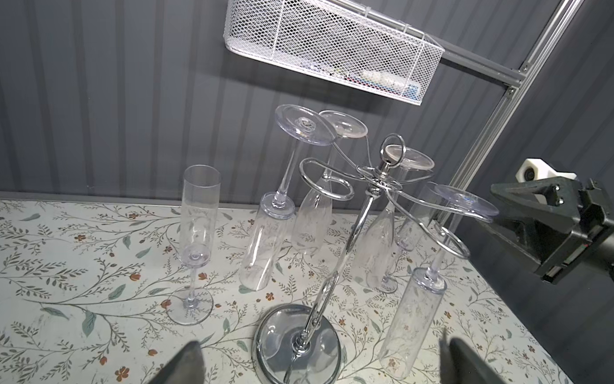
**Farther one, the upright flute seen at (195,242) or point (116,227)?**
Ranking the upright flute seen at (195,242) and point (116,227) by depth, the farther comes out as point (116,227).

